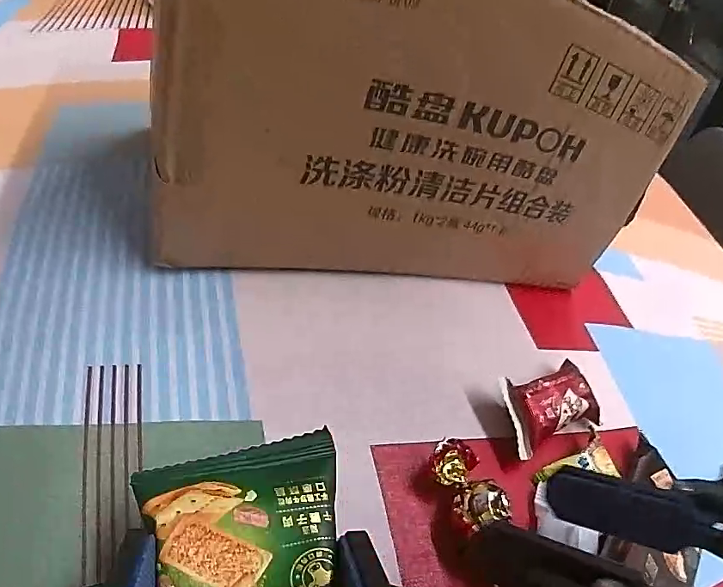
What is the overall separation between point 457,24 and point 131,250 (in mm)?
162

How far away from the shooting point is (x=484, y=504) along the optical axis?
157 millimetres

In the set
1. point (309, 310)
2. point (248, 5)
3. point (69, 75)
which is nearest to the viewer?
point (248, 5)

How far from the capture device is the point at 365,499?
16.6 centimetres

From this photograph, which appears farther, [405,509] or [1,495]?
[405,509]

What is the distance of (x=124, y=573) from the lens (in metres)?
0.084

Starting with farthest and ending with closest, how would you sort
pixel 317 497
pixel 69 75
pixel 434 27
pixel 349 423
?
pixel 69 75, pixel 349 423, pixel 434 27, pixel 317 497

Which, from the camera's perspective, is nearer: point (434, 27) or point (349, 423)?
point (434, 27)

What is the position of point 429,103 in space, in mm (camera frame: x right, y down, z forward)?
(27, -70, 184)

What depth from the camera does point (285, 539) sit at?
0.110 m

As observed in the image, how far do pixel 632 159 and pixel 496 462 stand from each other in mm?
156

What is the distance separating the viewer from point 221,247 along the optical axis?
0.684 feet

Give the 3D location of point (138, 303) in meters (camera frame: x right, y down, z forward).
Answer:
(-0.087, 0.002, 0.196)

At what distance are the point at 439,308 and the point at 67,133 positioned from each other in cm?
23.8

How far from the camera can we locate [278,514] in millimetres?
114

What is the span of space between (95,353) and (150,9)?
0.514 m

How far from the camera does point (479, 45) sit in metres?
0.170

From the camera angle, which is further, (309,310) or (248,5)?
(309,310)

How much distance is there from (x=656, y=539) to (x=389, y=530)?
89 mm

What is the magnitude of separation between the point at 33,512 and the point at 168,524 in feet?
0.188

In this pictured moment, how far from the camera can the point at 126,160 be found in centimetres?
26.9

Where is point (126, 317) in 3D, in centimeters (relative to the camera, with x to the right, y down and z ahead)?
(-9.0, 0.7, 19.0)

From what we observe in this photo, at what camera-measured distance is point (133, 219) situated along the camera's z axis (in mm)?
232
